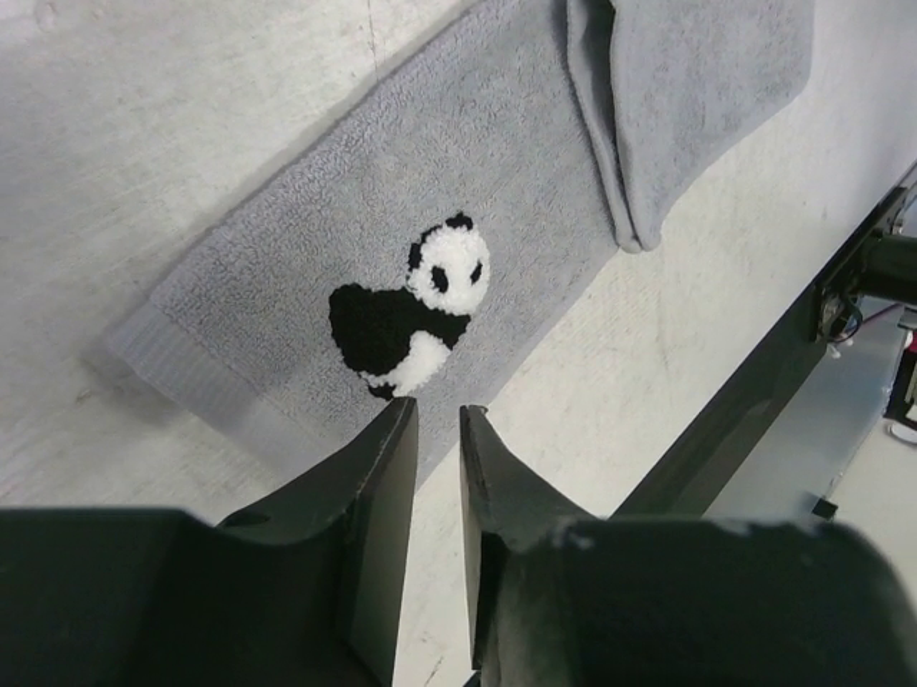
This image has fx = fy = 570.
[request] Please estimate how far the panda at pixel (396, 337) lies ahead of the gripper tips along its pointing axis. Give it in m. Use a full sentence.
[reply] Along the gripper's pointing direction, the panda at pixel (396, 337) lies ahead of the fingertips by 0.045 m.
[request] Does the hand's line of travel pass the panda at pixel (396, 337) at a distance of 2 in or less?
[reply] Yes
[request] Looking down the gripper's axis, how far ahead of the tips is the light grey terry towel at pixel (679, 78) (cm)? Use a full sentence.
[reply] For the fingertips to be even with the light grey terry towel at pixel (679, 78), the arm must advance 17.2 cm.
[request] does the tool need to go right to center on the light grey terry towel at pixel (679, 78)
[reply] Yes
